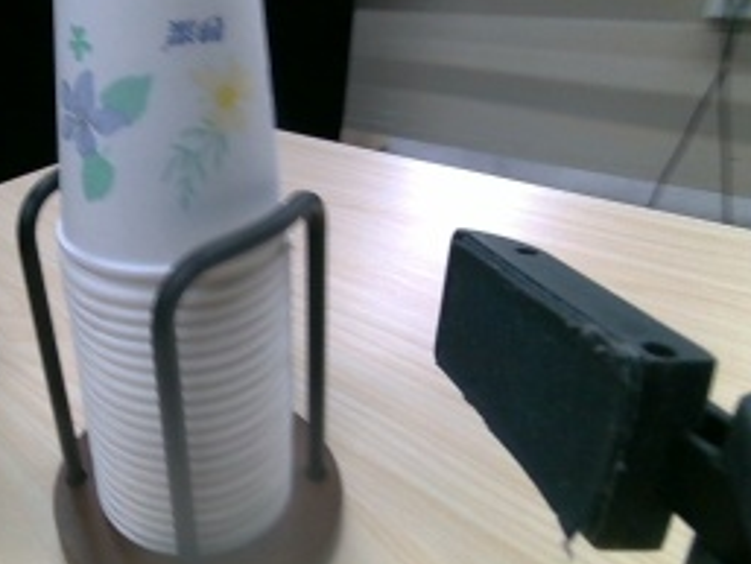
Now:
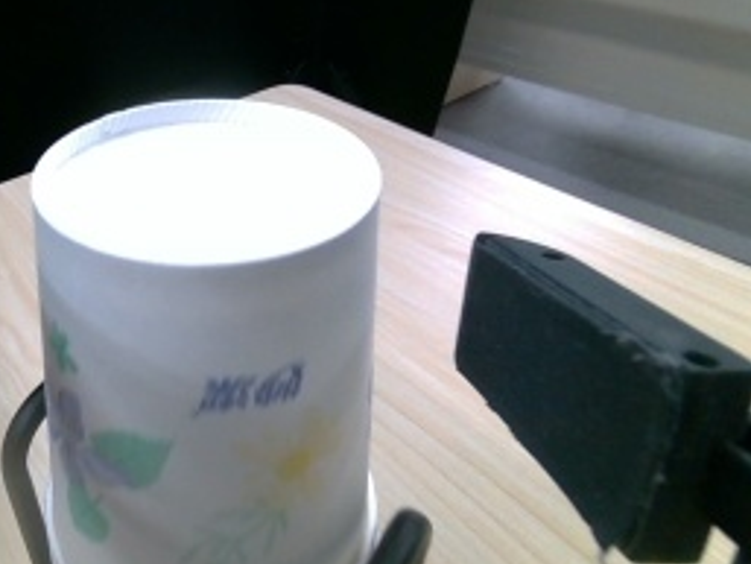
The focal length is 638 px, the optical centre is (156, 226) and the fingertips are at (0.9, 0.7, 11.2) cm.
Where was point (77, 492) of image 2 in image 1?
[91, 160]
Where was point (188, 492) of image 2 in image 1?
[164, 116]
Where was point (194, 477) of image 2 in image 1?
[167, 103]
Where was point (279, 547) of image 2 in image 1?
[223, 167]
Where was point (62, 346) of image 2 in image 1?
[79, 36]
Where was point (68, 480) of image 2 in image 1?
[83, 160]
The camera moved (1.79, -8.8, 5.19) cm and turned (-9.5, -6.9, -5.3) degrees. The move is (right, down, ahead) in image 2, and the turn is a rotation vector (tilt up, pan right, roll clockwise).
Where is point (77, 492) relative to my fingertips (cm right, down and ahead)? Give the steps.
Match in image 1: (91, 160)
Lens distortion: small
With the camera's turn undone = (91, 160) rotated by (9.5, 6.9, 5.3) degrees = (179, 48)
Shift in y = 48 - 492 = -444 px
Pixels from centre = 48 - 226 = -178 px
Depth = (focal length · move down - pixels from centre · move ahead) / shift = (638 · (-8.8) - (-178) · 5.19) / (-444) = (-5614.4 - (-923.82)) / (-444) = -4690.58 / (-444) = 10.6 cm
Right of the camera = (x - centre x) · depth / focal length = (77 - 156) · 10.6 / 638 = -1.3 cm
Down from the camera = (y - centre y) · depth / focal length = (492 - 226) · 10.6 / 638 = 4.4 cm
From the fingertips = (right, down, depth) - fingertips = (-1.3, 4.4, 10.6) - (0.9, 0.7, 11.2) = (-2.2, 3.7, -0.6) cm
Between the fingers? no
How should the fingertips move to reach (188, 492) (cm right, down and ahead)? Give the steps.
Match in image 1: (164, 116)
Lens distortion: small
With the camera's turn undone = (164, 116) rotated by (9.5, 6.9, 5.3) degrees = (259, 6)
Shift in y = 6 - 492 = -486 px
Pixels from centre = 6 - 226 = -220 px
Depth = (focal length · move down - pixels from centre · move ahead) / shift = (638 · (-8.8) - (-220) · 5.19) / (-486) = (-5614.4 - (-1141.8)) / (-486) = -4472.6 / (-486) = 9.2 cm
Right of the camera = (x - centre x) · depth / focal length = (188 - 156) · 9.2 / 638 = 0.5 cm
Down from the camera = (y - centre y) · depth / focal length = (492 - 226) · 9.2 / 638 = 3.8 cm
From the fingertips = (right, down, depth) - fingertips = (0.5, 3.8, 9.2) - (0.9, 0.7, 11.2) = (-0.4, 3.1, -2.0) cm
Between the fingers? no
